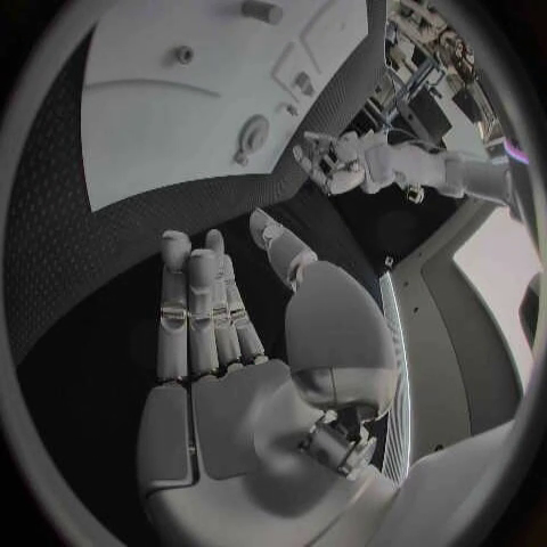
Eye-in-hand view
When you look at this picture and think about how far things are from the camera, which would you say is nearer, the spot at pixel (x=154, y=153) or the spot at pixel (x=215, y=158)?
The spot at pixel (x=154, y=153).
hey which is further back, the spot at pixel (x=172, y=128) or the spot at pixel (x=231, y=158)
The spot at pixel (x=231, y=158).
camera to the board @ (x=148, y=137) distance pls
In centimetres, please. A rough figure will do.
11 centimeters.
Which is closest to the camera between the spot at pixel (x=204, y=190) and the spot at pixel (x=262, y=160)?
The spot at pixel (x=204, y=190).
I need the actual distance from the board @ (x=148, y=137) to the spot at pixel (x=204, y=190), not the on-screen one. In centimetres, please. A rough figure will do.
15 centimeters.
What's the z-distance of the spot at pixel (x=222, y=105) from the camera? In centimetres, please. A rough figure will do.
14 centimeters.
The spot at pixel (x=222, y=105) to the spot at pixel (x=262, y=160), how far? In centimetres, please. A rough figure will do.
18 centimeters.
